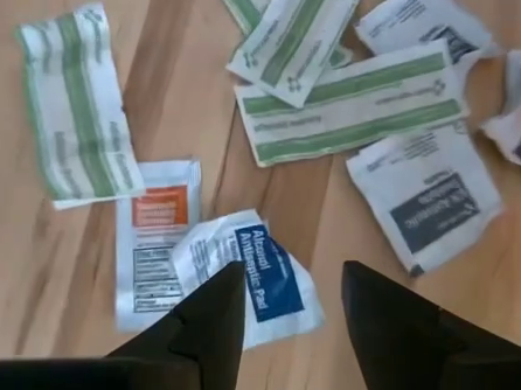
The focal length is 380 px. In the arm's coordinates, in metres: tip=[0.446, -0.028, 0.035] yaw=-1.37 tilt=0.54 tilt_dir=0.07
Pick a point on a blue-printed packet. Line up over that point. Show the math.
Blue-printed packet: pixel (228, 239)
Where the gripper would land: (283, 274)
Offset right in the image ≈ -0.021 m
Offset up in the image ≈ 0.012 m
Image right, in the arm's axes = (cos(yaw), sin(yaw)) = (cos(-1.37), sin(-1.37)) = (0.199, -0.980)
Image up, in the arm's axes = (-sin(yaw), cos(yaw)) = (0.980, 0.199)
Move = offset right · image right + offset up · image up = -0.021 · (0.199, -0.980) + 0.012 · (0.980, 0.199) = (0.008, 0.023) m
Target = tip + move = (0.446, -0.028) + (0.008, 0.023) = (0.454, -0.005) m
Length of the move = √(0.008² + 0.023²) = 0.024 m
Already lined up (within 0.02 m)? 0.024 ≥ 0.02, so no
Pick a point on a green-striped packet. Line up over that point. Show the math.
Green-striped packet: pixel (379, 98)
Where the gripper would land: (283, 274)
Offset right in the image ≈ 0.039 m
Offset up in the image ≈ 0.072 m
Image right, in the arm's axes = (cos(yaw), sin(yaw)) = (cos(-1.37), sin(-1.37)) = (0.199, -0.980)
Image up, in the arm's axes = (-sin(yaw), cos(yaw)) = (0.980, 0.199)
Move = offset right · image right + offset up · image up = 0.039 · (0.199, -0.980) + 0.072 · (0.980, 0.199) = (0.078, -0.024) m
Target = tip + move = (0.446, -0.028) + (0.078, -0.024) = (0.524, -0.052) m
Length of the move = √(0.078² + (-0.024)²) = 0.082 m
Already lined up (within 0.02 m)? 0.082 ≥ 0.02, so no
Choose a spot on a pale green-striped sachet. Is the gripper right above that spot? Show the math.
Pale green-striped sachet: pixel (280, 57)
Where the gripper would land: (283, 274)
Offset right in the image ≈ -0.002 m
Offset up in the image ≈ 0.087 m
Image right, in the arm's axes = (cos(yaw), sin(yaw)) = (cos(-1.37), sin(-1.37)) = (0.199, -0.980)
Image up, in the arm's axes = (-sin(yaw), cos(yaw)) = (0.980, 0.199)
Move = offset right · image right + offset up · image up = -0.002 · (0.199, -0.980) + 0.087 · (0.980, 0.199) = (0.085, 0.019) m
Target = tip + move = (0.446, -0.028) + (0.085, 0.019) = (0.531, -0.009) m
Length of the move = √(0.085² + 0.019²) = 0.087 m
Lined up (within 0.02 m)? 0.087 ≥ 0.02, so no
